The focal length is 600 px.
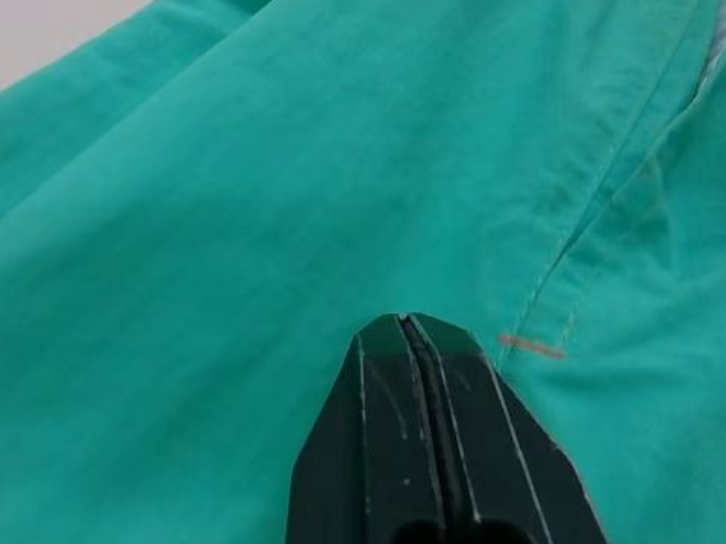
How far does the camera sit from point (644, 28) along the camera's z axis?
0.130m

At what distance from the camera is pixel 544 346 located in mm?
103

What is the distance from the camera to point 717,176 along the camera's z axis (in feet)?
0.401

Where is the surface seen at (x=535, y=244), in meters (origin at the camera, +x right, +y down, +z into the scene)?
(0.031, -0.005, 0.108)

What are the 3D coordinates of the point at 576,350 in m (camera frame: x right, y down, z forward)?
(0.036, 0.013, 0.103)

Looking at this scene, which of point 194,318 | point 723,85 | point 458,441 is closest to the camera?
point 458,441

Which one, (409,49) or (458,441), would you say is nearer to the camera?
(458,441)

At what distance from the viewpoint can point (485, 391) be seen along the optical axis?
70mm

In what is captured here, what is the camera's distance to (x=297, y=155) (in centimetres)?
10.4

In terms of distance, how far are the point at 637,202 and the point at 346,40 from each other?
0.064 metres

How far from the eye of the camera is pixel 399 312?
99 millimetres

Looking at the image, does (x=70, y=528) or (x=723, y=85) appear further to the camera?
(x=723, y=85)

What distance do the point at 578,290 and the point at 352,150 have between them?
0.155 ft

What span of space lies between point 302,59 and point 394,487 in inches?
3.22

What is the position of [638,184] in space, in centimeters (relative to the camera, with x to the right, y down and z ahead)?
(5.3, -1.7, 11.6)

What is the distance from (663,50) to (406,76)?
5.6 centimetres

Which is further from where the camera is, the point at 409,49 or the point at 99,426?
the point at 409,49

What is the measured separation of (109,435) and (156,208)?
35mm

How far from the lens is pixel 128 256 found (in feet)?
0.292

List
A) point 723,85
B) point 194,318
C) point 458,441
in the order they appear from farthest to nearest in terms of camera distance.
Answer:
1. point 723,85
2. point 194,318
3. point 458,441

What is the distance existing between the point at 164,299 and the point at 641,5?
0.388 feet

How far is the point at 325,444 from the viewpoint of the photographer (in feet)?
0.215

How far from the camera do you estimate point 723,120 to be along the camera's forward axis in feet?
0.412
